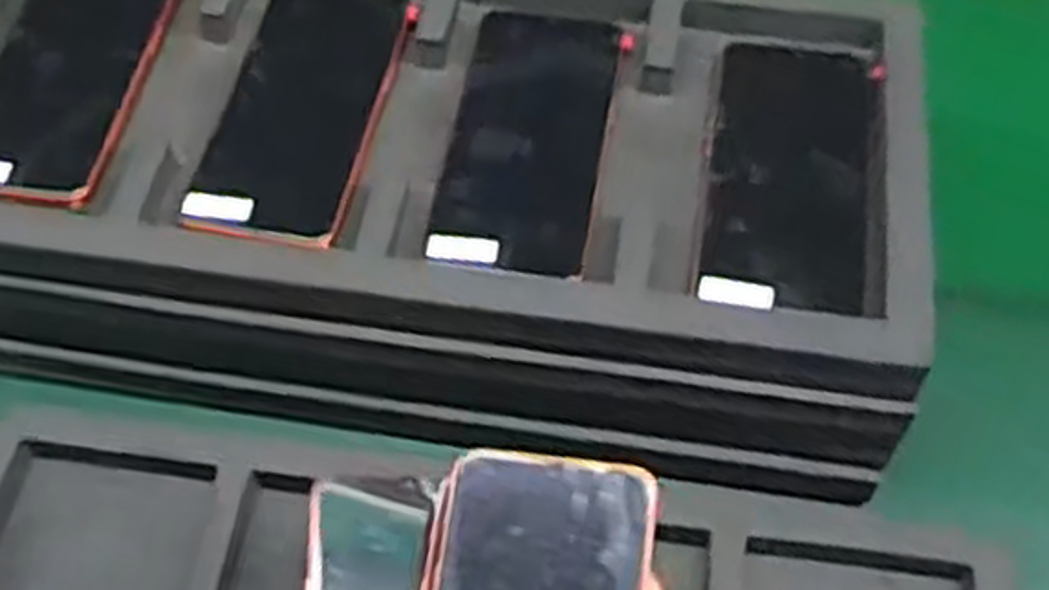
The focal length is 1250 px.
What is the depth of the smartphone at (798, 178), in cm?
59.0
